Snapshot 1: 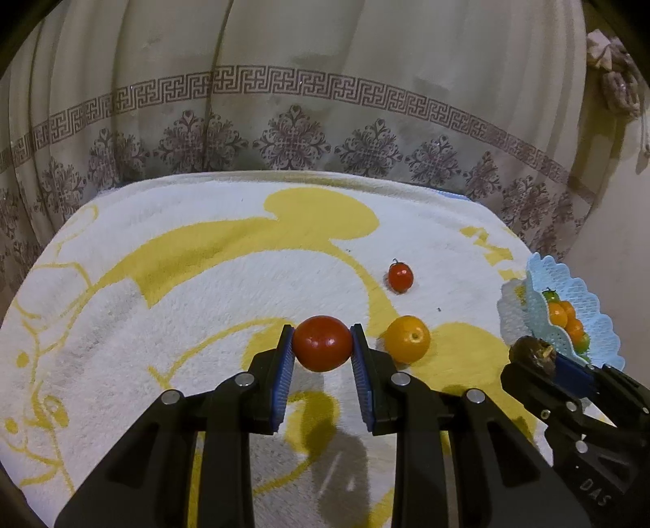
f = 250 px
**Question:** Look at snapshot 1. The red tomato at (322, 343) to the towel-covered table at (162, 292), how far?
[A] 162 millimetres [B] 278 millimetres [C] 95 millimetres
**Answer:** [A]

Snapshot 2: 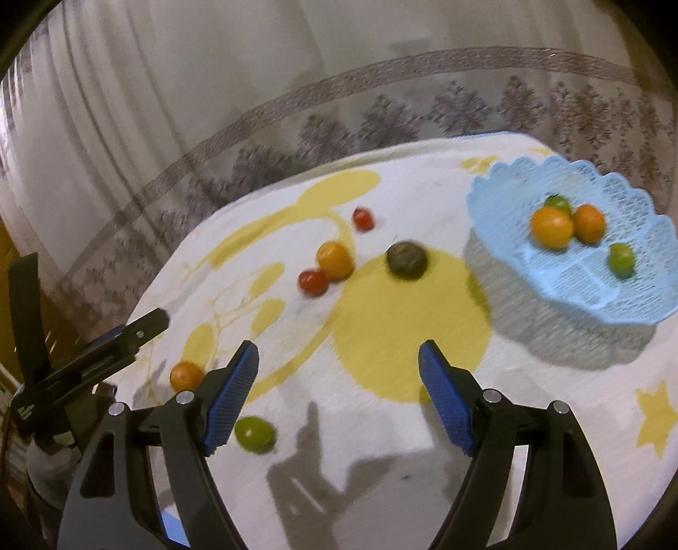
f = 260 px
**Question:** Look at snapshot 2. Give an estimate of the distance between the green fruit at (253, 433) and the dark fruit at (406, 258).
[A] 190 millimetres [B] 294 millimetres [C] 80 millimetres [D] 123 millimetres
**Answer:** [A]

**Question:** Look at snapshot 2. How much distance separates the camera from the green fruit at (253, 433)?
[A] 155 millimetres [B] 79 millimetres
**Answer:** [A]

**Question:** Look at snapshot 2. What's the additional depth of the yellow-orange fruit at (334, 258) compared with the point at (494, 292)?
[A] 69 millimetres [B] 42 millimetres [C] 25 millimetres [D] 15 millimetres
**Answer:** [A]

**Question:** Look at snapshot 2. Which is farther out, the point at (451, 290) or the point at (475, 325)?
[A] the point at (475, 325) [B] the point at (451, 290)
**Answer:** [B]

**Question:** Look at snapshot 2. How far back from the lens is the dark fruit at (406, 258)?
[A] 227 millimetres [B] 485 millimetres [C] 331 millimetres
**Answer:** [A]

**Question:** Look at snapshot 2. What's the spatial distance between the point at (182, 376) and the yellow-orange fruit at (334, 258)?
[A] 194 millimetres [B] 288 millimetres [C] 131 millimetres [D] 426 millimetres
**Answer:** [A]

